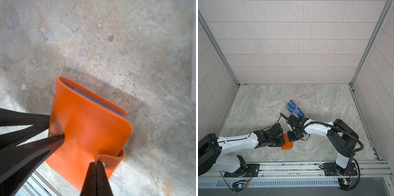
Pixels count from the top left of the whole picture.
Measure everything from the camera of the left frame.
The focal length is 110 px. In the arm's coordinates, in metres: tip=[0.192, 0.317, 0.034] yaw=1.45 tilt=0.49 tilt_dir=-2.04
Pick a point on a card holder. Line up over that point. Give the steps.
Card holder: at (91, 123)
Going straight down, the gripper lands at: (96, 162)
Error right in the picture: about -0.004 m
Error up in the picture: about 0.035 m
Picture right, in the arm's axes = (cos(yaw), sin(yaw)) = (cos(1.45), sin(1.45)) = (0.121, 0.993)
Picture up, in the arm's axes = (-sin(yaw), cos(yaw)) = (-0.993, 0.121)
Move = error right * picture right + error up * picture up = -0.004 * (0.121, 0.993) + 0.035 * (-0.993, 0.121) = (-0.035, 0.000) m
Target = tip + move = (0.192, 0.317) + (-0.035, 0.000) = (0.157, 0.317) m
Length of the move = sqrt((-0.035)^2 + 0.000^2) = 0.035 m
Lined up before the move (within 0.02 m)? 0.035 >= 0.02, so no
